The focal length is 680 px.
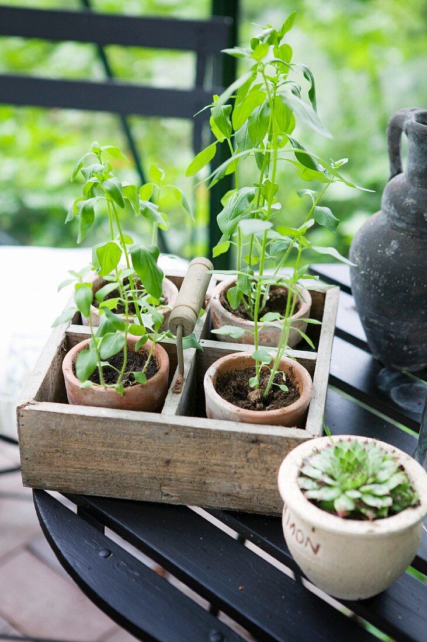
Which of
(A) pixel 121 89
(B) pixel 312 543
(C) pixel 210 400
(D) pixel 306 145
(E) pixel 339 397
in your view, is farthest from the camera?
(D) pixel 306 145

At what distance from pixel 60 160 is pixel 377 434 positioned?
7.01 ft

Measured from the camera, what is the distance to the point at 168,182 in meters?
2.62

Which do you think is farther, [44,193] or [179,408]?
[44,193]

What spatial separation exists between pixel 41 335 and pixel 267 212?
0.80 m

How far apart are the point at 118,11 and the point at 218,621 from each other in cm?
252

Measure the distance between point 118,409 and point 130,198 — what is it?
0.87ft

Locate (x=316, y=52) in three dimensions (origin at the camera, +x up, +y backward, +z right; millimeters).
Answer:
(1053, -2670, 405)

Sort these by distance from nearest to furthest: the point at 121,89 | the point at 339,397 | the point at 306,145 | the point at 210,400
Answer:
the point at 210,400
the point at 339,397
the point at 121,89
the point at 306,145

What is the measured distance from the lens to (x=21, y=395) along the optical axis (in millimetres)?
857

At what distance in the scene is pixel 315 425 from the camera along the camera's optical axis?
83 cm

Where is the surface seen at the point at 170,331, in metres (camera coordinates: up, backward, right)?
(-0.01, -0.89, -0.06)

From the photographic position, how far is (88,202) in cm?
80

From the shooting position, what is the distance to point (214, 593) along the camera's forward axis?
0.79 meters

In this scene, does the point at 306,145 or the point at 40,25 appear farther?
the point at 306,145

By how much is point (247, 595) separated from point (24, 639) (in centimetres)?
89

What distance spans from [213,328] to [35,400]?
322 mm

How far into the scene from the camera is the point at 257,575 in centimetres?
81

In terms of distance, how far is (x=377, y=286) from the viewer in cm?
102

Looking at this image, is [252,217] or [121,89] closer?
[252,217]

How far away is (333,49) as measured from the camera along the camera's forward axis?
270 centimetres

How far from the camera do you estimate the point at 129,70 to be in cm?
282

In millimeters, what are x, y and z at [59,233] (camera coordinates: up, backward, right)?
(364, -2828, -639)
